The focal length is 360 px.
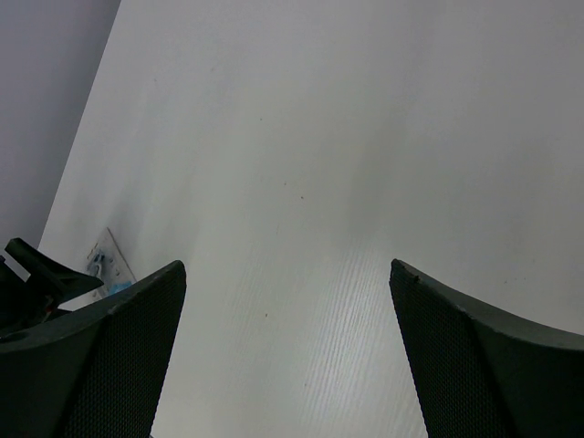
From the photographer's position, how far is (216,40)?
1.726 ft

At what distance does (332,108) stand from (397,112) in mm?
75

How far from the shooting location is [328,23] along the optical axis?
0.427 meters

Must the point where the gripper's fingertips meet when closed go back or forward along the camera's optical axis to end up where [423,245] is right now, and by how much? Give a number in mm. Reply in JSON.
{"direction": "forward", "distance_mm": 176}

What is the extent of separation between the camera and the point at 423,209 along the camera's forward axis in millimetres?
331

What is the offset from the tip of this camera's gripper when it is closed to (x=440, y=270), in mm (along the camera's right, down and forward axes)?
(134, 24, 165)

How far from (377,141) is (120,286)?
42.0 cm

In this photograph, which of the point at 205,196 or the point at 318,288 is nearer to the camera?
the point at 318,288

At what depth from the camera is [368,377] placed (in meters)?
0.329

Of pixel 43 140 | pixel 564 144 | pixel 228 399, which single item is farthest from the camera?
pixel 43 140

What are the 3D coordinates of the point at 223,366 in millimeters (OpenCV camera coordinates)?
(-79, 171, 414)

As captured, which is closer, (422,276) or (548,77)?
(422,276)

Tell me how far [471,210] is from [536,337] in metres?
0.264

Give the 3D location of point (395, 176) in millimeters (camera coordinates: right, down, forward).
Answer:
(103, -43, 350)

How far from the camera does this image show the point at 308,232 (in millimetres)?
388

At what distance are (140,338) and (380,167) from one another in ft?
0.989

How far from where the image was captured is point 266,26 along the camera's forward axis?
47.8 centimetres

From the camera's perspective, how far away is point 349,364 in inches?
13.39

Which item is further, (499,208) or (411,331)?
(499,208)

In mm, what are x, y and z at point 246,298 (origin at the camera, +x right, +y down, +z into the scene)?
(-51, 92, 414)

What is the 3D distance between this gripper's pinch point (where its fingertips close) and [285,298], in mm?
248

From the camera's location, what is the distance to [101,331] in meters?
0.084

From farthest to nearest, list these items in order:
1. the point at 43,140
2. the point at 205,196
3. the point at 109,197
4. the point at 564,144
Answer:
the point at 43,140 > the point at 109,197 > the point at 205,196 > the point at 564,144

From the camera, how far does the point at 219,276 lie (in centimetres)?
44.1

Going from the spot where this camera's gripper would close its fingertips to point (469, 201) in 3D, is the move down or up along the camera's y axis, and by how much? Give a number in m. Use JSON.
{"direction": "up", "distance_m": 0.037}

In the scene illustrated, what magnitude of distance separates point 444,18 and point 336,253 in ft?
0.853

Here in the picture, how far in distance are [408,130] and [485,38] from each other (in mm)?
107
